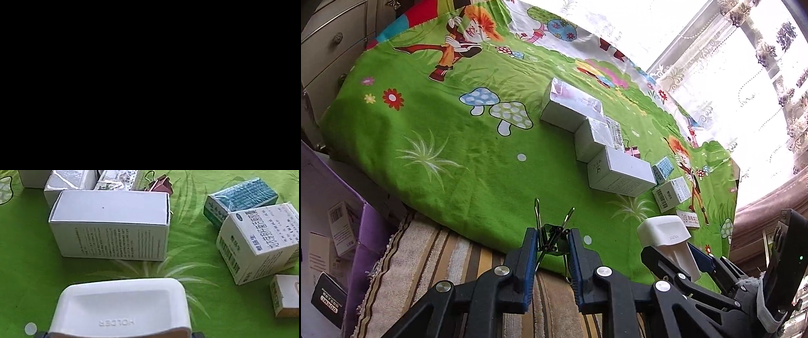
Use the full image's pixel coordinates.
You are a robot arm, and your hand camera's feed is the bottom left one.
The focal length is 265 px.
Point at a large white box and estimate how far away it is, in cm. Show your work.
Pixel: (112, 230)
Endpoints: (48, 221), (169, 227)
Size in the image = √((169 - 48)² + (227 - 221)²) = 121 px
True size ≈ 8.4 cm
Distance = focal length · true size / size in the image = 265 · 8.4 / 121 = 18.4 cm
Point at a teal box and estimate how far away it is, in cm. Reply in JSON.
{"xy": [243, 201], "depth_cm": 19.8}
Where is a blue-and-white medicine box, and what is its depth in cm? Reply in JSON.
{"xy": [266, 243], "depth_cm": 16.0}
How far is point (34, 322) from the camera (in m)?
0.18
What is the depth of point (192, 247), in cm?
21.1
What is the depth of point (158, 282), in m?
0.12
